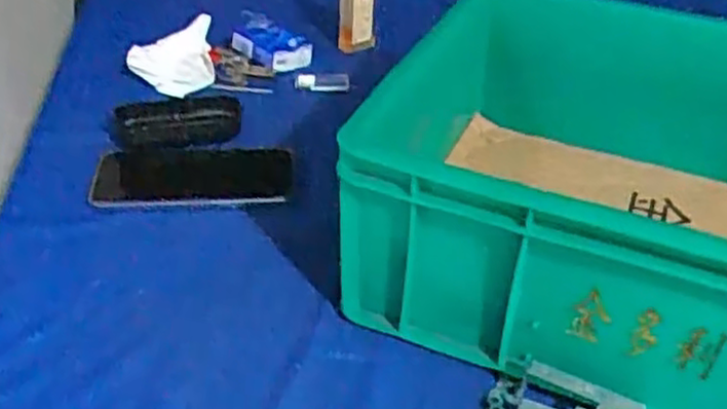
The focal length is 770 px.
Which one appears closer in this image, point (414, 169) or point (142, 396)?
point (414, 169)

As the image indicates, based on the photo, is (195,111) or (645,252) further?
(195,111)

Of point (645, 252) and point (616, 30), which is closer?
point (645, 252)

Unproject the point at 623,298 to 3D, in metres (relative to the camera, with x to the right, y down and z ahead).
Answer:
(0.144, 0.052, 0.427)

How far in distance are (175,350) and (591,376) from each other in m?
0.266

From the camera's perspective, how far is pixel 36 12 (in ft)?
3.888

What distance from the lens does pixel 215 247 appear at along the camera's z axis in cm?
56.4

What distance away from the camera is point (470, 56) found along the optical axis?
0.655 metres

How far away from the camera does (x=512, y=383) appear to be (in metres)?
0.484

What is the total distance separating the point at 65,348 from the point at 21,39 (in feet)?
2.672

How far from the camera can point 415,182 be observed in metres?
0.425

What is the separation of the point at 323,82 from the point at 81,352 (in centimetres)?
36.0

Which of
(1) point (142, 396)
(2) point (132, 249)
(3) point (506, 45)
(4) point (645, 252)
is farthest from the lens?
(3) point (506, 45)

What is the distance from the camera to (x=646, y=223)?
391 millimetres

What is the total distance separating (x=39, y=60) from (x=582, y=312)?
1.006 metres

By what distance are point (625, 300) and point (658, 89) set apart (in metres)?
0.307

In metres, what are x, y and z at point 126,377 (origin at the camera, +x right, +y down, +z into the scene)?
(-0.149, 0.109, 0.487)

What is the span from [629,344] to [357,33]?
481 mm

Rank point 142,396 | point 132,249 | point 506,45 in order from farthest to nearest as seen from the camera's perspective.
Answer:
1. point 506,45
2. point 132,249
3. point 142,396

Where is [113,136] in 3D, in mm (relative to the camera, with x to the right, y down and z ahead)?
(-215, -59, 663)

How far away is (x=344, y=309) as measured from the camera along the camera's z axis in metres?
0.528

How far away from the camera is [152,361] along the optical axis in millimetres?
499

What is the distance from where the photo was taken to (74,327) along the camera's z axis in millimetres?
505
